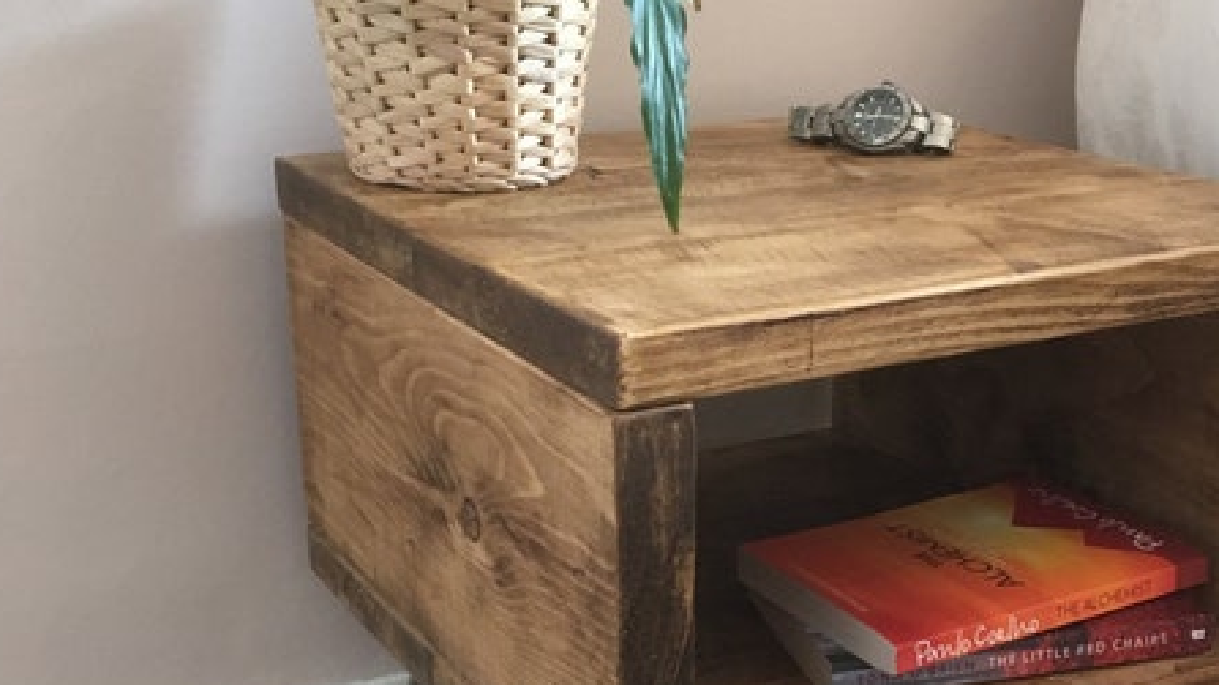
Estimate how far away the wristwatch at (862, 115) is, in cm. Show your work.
Edge pixels: (788, 124), (956, 124)
True span ≈ 9.0 cm
Span in pixels = 956 − 788 = 168 px
Focal length ≈ 1800 px
Distance = focal length × true span ÷ span in pixels = 1800 × 9.0 ÷ 168 = 96.4 cm
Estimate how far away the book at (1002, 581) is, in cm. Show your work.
Edge pixels: (740, 552), (1205, 578)
True span ≈ 22.8 cm
Span in pixels = √((1205 − 740)² + (578 − 552)²) = 466 px
Distance = focal length × true span ÷ span in pixels = 1800 × 22.8 ÷ 466 = 88.1 cm
